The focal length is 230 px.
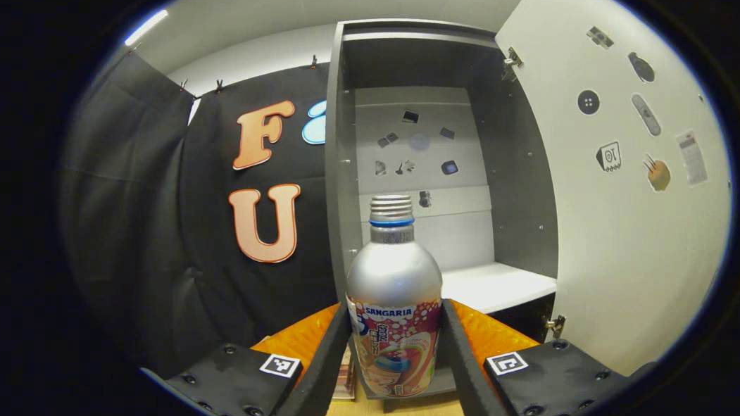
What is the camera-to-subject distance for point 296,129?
2.718 feet

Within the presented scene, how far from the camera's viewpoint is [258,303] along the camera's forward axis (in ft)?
2.53

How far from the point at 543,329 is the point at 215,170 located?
1247mm

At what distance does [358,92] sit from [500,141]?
45.3 centimetres

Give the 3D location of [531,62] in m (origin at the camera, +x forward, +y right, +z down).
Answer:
(0.246, 0.289, -0.308)

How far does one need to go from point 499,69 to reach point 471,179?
35.3 cm

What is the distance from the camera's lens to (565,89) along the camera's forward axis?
198 mm

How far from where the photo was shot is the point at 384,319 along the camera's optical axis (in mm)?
108

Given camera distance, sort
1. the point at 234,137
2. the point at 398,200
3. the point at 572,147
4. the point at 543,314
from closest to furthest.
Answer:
the point at 398,200
the point at 572,147
the point at 543,314
the point at 234,137

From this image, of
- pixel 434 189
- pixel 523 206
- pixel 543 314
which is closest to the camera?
pixel 543 314

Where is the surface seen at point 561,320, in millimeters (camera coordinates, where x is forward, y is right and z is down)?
(230, 316, 226)

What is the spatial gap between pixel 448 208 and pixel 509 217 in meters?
0.16

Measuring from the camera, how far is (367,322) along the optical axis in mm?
113

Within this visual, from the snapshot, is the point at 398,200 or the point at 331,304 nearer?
the point at 398,200

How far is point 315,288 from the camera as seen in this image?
0.74 metres

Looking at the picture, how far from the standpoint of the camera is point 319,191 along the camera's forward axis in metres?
0.77

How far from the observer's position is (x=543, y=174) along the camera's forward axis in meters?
0.32

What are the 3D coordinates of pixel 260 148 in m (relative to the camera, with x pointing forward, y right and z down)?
(0.821, -0.458, -0.269)

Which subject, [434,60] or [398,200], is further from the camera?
[434,60]

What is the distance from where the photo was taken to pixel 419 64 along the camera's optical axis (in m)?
0.46

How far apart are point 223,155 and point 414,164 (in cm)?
82.0

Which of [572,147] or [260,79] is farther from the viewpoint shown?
[260,79]

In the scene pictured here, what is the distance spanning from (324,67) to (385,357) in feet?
3.91
